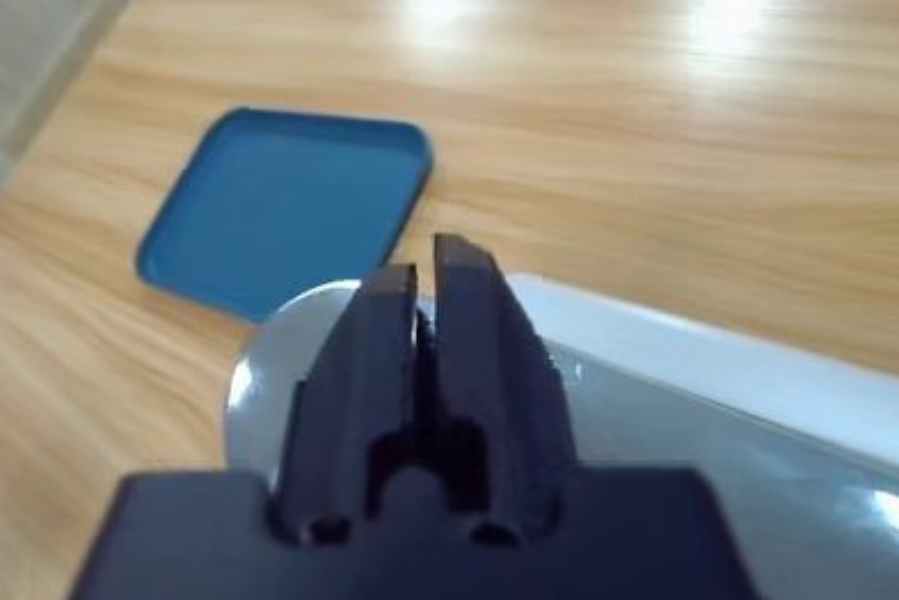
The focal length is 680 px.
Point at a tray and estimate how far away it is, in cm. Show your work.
Position in the image: (287, 204)
Edge pixels: (235, 313), (328, 116)
Span in the image = √((328 - 235)² + (313 - 116)²) = 218 px
Actual span ≈ 15.0 cm
Depth = focal length · actual span / span in the image = 680 · 15.0 / 218 = 46.8 cm
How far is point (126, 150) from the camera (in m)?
0.59
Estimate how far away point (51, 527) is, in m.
0.46
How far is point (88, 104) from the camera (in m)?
0.66
